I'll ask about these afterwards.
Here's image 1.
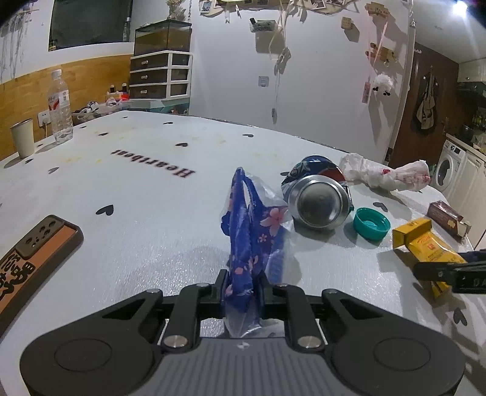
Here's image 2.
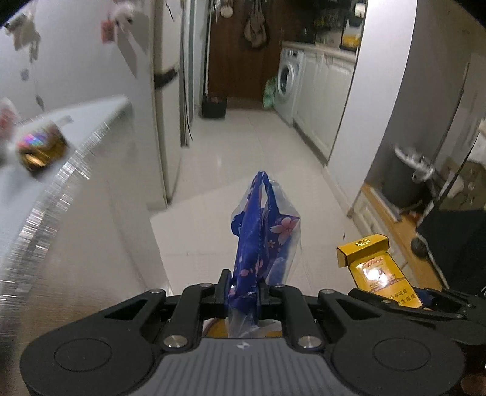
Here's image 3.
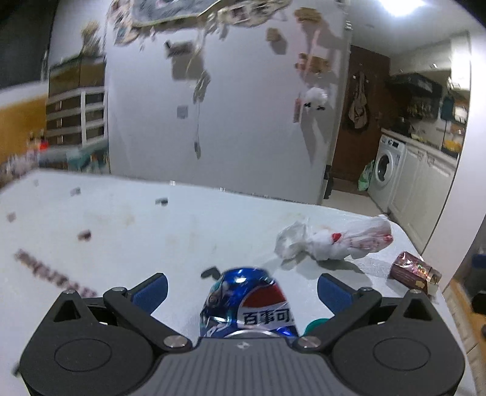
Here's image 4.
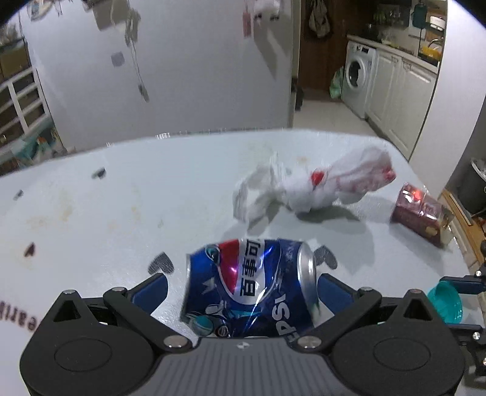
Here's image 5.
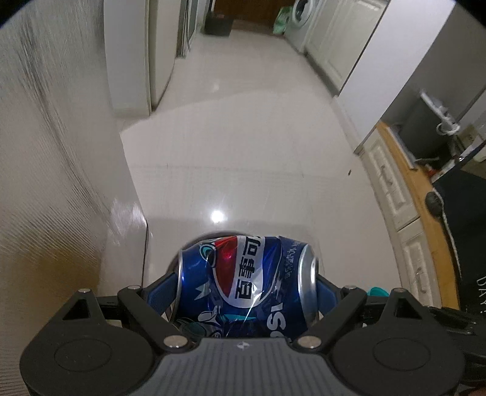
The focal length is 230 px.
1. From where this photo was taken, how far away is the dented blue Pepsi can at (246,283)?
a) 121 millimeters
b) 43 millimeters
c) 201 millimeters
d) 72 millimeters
a
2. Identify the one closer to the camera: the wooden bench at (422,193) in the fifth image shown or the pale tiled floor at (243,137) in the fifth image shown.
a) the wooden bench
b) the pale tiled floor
a
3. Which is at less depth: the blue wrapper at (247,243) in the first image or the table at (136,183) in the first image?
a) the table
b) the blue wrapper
b
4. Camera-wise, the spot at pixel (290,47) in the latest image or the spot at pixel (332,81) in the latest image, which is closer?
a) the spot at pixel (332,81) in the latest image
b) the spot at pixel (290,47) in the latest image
a
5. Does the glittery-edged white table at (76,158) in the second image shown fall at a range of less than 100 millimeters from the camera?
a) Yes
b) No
b
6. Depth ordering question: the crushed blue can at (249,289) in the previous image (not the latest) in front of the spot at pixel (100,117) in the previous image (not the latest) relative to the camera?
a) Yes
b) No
a
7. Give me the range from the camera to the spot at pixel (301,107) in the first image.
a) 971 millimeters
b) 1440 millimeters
a
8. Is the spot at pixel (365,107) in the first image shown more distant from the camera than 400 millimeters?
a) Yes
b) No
a
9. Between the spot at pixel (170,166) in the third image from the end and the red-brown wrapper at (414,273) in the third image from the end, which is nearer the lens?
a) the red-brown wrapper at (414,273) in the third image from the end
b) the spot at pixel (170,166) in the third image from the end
a
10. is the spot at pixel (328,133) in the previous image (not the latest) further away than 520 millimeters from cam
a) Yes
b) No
b
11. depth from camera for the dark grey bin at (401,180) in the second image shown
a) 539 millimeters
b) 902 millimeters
b
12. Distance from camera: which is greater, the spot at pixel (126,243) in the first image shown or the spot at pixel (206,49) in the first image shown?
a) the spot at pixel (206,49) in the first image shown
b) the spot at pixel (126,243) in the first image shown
a
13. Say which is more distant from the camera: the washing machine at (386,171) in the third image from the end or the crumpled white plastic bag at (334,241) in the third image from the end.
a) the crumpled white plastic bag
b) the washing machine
b
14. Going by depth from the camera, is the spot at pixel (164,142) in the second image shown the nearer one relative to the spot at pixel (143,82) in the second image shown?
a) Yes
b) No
b
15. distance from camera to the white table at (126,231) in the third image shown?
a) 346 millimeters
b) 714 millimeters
a
